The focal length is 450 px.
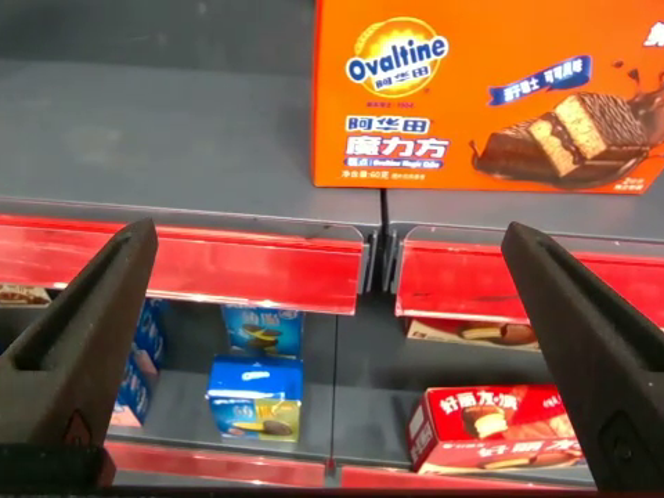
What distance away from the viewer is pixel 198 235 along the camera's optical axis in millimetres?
221

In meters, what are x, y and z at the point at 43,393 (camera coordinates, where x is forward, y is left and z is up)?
(0.068, 0.045, -0.022)

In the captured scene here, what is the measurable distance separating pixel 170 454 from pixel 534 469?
0.42m

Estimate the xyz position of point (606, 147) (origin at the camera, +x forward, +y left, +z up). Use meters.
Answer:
(0.225, -0.130, 0.048)

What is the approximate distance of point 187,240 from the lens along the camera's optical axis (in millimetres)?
221

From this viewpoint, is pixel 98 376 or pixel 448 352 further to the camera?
pixel 448 352

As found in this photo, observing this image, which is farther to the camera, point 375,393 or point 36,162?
point 375,393

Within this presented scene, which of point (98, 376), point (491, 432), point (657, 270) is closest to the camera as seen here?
point (98, 376)

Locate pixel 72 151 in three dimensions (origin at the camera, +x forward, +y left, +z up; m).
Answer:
(0.250, 0.148, 0.056)

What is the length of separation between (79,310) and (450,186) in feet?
0.65

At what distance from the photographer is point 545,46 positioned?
18.6 cm

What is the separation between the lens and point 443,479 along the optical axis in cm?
53.1

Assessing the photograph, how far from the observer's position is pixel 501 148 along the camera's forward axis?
225 mm

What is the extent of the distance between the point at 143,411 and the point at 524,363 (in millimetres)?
495

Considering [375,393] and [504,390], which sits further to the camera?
[375,393]

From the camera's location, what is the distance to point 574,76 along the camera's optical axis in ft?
0.65

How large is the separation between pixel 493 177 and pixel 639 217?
0.08m

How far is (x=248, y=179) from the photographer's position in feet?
0.80

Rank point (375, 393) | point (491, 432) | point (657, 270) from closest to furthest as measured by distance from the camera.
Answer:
point (657, 270) < point (491, 432) < point (375, 393)

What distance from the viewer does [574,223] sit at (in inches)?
9.36

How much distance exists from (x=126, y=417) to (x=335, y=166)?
44.6cm

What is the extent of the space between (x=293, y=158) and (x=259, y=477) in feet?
1.44

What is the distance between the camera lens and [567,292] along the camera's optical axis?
9.8 cm
